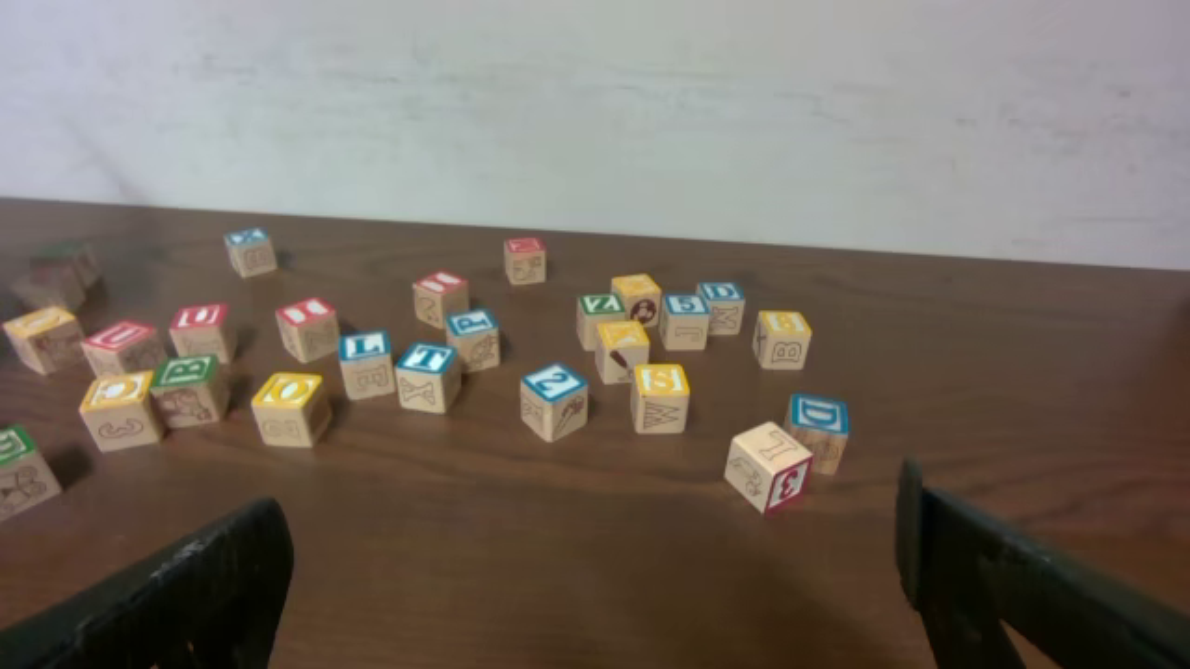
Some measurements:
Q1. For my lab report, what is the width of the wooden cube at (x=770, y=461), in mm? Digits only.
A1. 46

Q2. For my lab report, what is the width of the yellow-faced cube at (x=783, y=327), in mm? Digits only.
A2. 37

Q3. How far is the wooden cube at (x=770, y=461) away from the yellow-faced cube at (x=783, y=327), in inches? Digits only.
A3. 5.2

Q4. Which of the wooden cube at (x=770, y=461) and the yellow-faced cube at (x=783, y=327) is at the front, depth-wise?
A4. wooden cube

